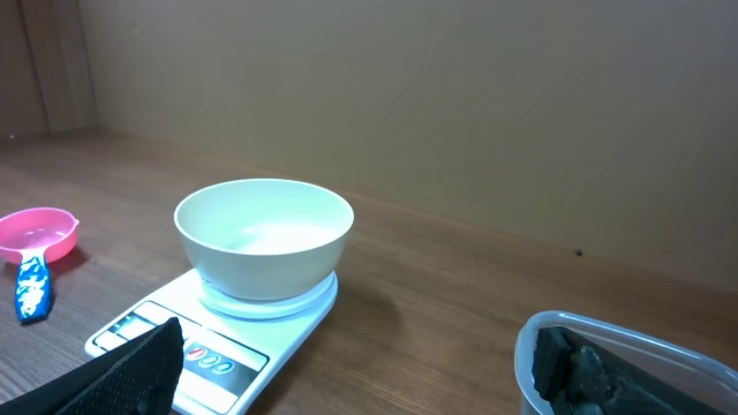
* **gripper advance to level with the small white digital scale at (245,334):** 0.17m
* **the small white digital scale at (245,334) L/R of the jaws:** left
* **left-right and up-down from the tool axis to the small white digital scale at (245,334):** left by 0.10m, down by 0.16m
